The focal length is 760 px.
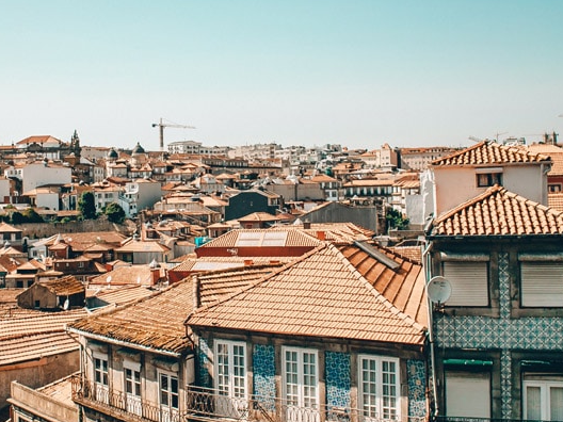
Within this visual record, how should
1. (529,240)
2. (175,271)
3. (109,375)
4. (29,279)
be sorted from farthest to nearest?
(29,279), (175,271), (109,375), (529,240)

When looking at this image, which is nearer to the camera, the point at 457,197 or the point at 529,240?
the point at 529,240

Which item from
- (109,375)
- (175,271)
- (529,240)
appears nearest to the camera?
(529,240)

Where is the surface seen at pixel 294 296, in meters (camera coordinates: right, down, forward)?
(0.27, 1.83, 16.36)

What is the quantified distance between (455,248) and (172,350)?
6422mm

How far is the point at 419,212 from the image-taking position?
115 feet

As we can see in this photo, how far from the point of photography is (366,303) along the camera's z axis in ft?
50.7

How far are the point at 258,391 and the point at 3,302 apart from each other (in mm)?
33015

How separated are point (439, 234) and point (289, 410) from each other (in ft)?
15.3

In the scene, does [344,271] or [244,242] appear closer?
[344,271]

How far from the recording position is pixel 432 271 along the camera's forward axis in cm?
1456

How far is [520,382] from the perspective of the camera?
14.2 metres

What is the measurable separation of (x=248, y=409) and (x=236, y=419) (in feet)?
1.19

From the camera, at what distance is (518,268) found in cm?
1436

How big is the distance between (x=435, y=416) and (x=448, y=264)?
2747mm

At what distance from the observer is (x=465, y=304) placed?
568 inches

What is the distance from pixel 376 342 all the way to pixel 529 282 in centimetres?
293

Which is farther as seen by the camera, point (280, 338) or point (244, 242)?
point (244, 242)

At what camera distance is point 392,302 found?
1580 centimetres

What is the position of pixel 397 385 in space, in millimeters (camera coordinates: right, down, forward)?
(2132, 3258, 14586)

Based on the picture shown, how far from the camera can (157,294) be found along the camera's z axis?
66.0 ft

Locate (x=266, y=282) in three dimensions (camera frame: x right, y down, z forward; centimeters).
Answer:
(-36, 161, 1712)

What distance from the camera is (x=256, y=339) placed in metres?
16.0
